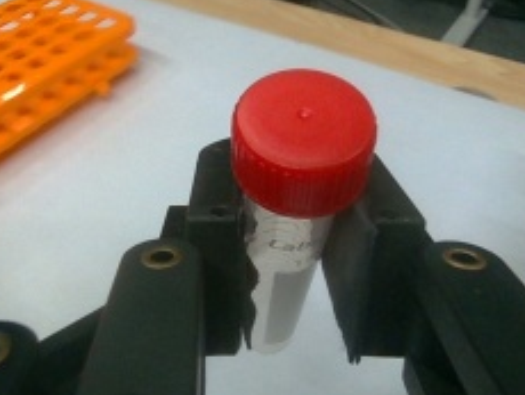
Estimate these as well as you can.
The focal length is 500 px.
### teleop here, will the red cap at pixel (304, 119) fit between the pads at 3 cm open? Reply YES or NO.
YES.

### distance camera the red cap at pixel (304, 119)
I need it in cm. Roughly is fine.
From the viewpoint of this photo, the red cap at pixel (304, 119) is 7 cm away.

